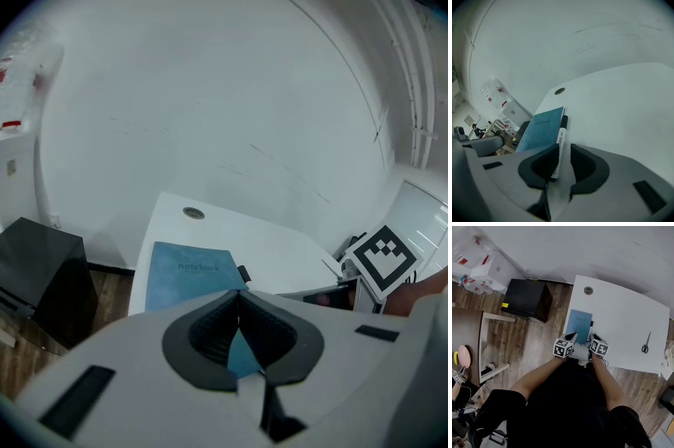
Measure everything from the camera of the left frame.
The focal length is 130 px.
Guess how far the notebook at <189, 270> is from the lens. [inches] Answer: approximately 7.8 in
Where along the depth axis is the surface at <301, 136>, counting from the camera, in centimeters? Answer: approximately 65.1 cm
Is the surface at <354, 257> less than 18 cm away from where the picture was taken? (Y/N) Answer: Y
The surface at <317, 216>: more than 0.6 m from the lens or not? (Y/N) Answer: Y
